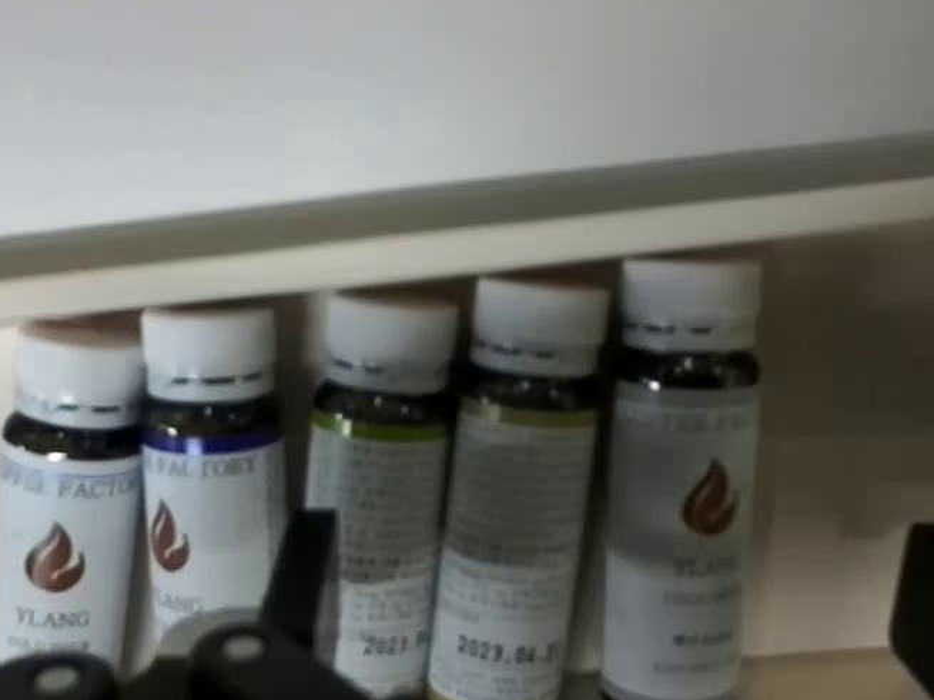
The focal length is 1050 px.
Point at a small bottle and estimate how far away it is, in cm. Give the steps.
Pixel: (519, 478)
Edges: (449, 499), (583, 515)
Size in pixels = √((583 - 449)² + (515 - 499)²) = 135 px
Real size ≈ 2.3 cm
Depth = focal length × real size / size in pixels = 1050 × 2.3 / 135 = 17.9 cm
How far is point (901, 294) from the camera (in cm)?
18.0
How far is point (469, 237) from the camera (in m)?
0.165
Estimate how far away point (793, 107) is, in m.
0.174
